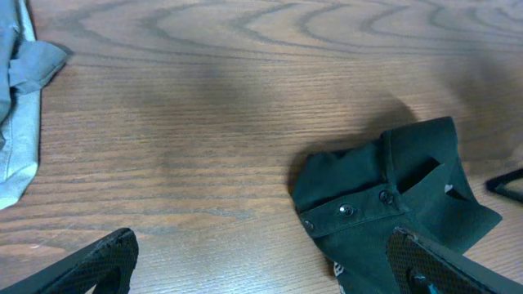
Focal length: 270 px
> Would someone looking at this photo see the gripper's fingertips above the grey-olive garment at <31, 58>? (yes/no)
no
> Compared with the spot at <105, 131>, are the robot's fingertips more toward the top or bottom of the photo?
bottom
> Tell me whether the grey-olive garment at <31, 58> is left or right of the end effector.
left
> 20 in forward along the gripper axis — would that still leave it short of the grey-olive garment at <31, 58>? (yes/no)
no
